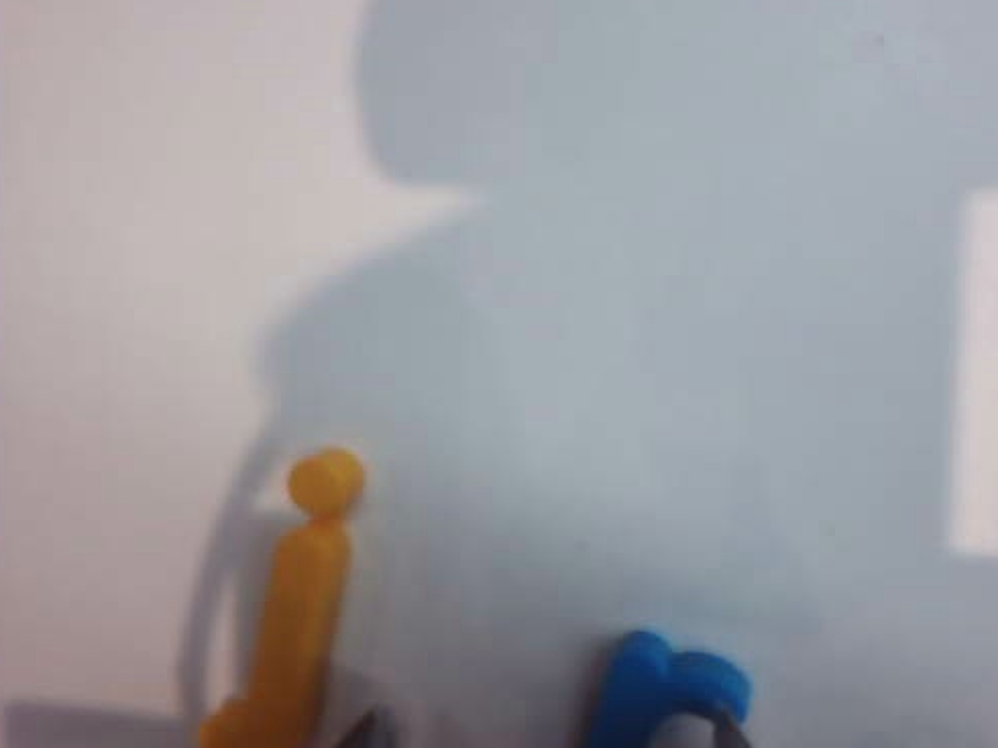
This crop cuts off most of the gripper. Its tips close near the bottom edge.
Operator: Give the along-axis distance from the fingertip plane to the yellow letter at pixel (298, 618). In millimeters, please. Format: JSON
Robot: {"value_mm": 15}
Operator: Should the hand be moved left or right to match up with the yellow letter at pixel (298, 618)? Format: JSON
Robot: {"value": "left"}
